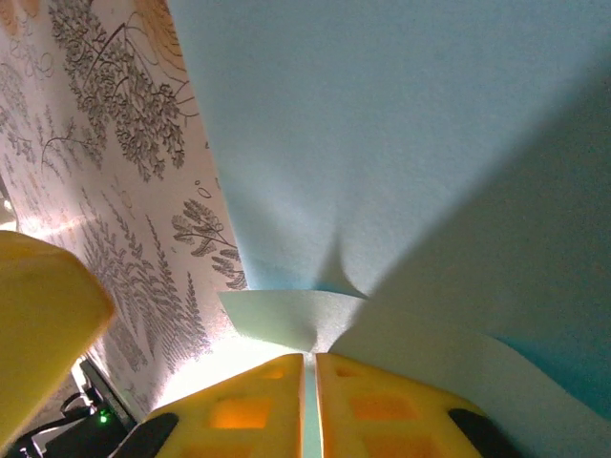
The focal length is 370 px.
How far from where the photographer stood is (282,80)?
68mm

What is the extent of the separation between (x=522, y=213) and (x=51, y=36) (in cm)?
17.0

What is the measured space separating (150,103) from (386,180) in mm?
78

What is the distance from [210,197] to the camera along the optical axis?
0.10 meters

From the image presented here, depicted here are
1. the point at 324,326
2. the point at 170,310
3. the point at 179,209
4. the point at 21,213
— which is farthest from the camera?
the point at 21,213

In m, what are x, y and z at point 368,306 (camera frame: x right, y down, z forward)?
(0.012, 0.015, 0.073)

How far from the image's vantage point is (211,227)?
106 millimetres

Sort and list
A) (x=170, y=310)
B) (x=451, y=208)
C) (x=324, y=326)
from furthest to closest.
(x=170, y=310) > (x=324, y=326) > (x=451, y=208)

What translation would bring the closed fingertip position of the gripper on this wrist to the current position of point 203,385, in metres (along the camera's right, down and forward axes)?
(-0.048, 0.035, 0.074)

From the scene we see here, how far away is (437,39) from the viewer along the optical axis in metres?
0.05

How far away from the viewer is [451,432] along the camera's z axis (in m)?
0.06

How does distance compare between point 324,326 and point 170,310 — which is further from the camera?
point 170,310

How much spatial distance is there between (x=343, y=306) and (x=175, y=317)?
0.10m

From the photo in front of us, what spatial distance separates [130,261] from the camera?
174 millimetres

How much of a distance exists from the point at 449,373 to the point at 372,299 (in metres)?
0.02

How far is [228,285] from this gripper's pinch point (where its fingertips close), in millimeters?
37

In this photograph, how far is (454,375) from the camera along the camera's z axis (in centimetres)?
6.5

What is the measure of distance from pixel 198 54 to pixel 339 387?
2.99 inches

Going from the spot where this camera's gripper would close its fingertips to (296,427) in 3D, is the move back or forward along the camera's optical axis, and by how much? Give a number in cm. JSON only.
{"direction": "back", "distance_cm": 3.3}

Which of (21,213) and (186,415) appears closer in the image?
(186,415)

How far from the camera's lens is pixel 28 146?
9.32 inches

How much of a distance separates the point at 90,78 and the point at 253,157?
0.287 feet

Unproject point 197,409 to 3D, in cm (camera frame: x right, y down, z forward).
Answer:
(-1.9, 3.1, 6.4)

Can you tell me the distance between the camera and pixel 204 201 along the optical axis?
0.10 m

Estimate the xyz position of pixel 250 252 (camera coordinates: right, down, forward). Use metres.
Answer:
(-0.015, 0.006, 0.096)

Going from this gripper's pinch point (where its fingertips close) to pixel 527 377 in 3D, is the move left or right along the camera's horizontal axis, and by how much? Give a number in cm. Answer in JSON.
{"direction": "right", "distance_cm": 3.2}

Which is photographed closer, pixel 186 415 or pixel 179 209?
pixel 186 415
